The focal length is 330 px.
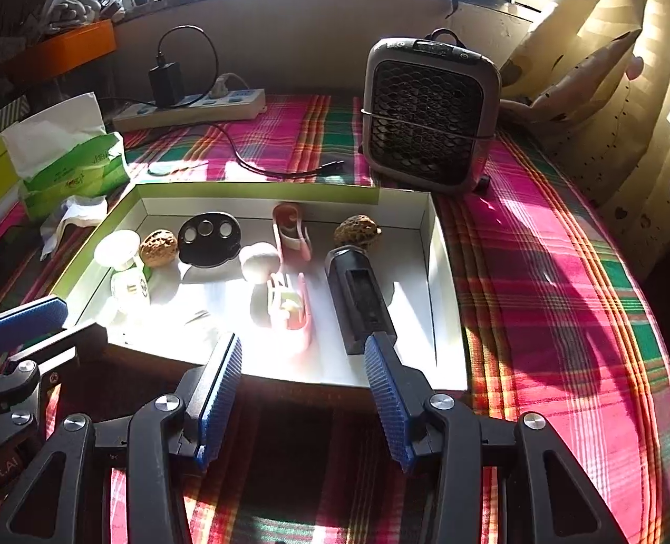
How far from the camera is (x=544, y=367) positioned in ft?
0.56

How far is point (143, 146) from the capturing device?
36.5 centimetres

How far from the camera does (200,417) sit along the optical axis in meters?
0.07

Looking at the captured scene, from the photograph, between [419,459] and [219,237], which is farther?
[219,237]

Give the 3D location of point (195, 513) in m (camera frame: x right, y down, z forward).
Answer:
(-0.062, 0.117, 0.112)

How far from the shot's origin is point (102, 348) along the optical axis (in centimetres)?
11.5

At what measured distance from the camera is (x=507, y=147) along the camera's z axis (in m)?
0.39

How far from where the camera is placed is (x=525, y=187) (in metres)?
0.32

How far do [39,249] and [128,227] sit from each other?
12.6cm

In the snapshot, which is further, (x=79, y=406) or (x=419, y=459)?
(x=79, y=406)

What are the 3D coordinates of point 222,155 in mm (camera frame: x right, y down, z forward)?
(-122, -129, 327)

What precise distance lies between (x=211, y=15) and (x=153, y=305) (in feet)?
1.84

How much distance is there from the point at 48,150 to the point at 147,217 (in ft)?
0.56

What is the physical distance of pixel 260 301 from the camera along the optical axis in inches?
7.80

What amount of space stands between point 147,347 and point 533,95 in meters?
0.60

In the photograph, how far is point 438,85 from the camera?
0.21 m

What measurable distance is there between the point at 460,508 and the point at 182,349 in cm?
16.8

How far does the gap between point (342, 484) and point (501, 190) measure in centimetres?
30.6

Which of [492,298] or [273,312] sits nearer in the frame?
[273,312]

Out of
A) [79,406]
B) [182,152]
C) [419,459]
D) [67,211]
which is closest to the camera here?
[419,459]

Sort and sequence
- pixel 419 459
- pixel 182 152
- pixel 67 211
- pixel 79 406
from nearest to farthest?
pixel 419 459 → pixel 79 406 → pixel 67 211 → pixel 182 152

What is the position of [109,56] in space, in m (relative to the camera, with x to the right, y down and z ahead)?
(-0.465, -0.458, 0.447)

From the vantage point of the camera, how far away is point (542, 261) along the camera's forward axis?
0.768 ft
